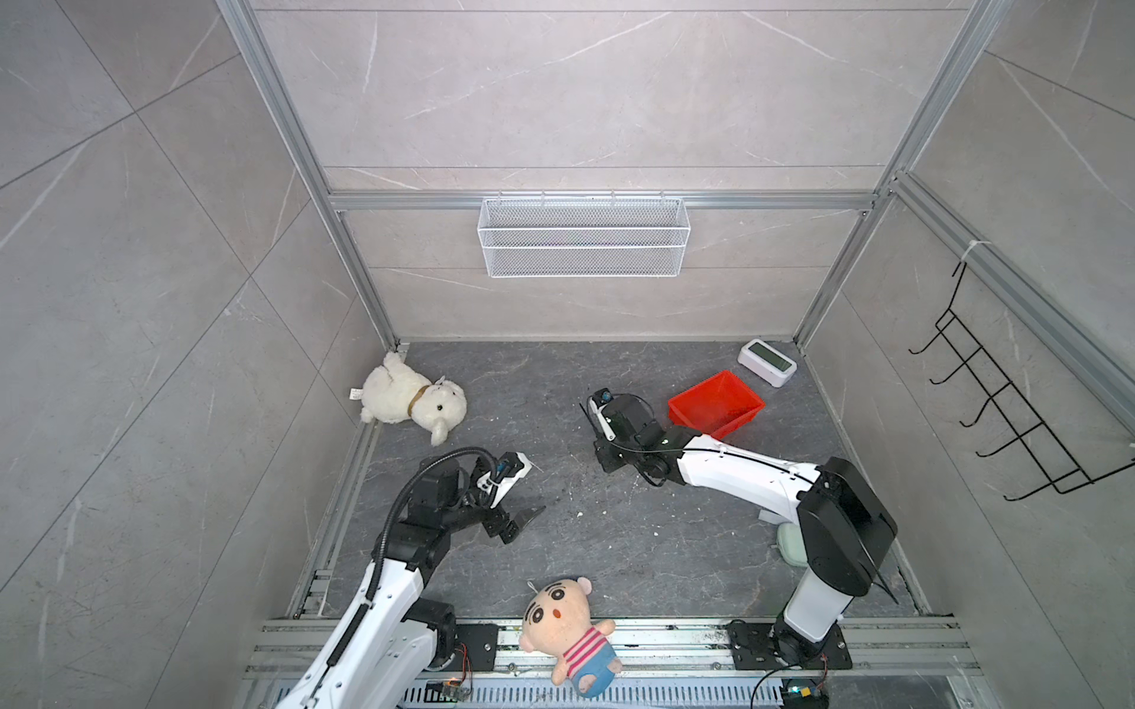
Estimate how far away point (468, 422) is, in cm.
105.6
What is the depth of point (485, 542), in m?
0.872
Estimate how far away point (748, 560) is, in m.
0.851
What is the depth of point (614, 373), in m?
1.160
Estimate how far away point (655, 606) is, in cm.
79.7
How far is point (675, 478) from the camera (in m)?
0.640
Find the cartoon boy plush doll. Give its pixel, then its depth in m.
(557, 621), 0.701 m
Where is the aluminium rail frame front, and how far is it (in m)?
(663, 663), 0.743 m
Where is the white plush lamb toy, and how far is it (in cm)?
(391, 393), 100.1 cm
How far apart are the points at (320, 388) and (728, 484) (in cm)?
85.6
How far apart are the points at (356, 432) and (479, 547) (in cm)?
48.4
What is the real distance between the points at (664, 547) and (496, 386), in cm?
56.9
